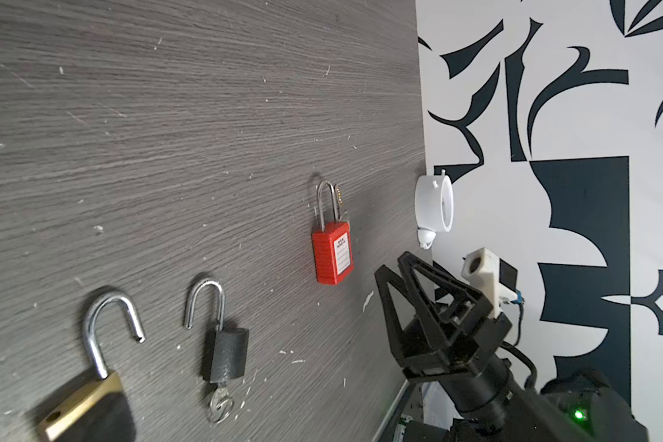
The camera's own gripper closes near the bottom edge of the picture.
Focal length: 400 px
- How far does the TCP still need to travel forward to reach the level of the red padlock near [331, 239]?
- Close to 24.3 cm.
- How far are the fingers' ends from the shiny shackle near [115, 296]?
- Around 14.5 cm to the shiny shackle near [115, 296].
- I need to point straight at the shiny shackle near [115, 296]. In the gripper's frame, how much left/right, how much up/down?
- Move the gripper 9.8 cm left and 4.7 cm down.
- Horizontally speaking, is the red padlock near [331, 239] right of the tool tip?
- yes
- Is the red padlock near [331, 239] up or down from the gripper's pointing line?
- To aim directly at the red padlock near [331, 239], the end effector must shift, in its own frame, down.
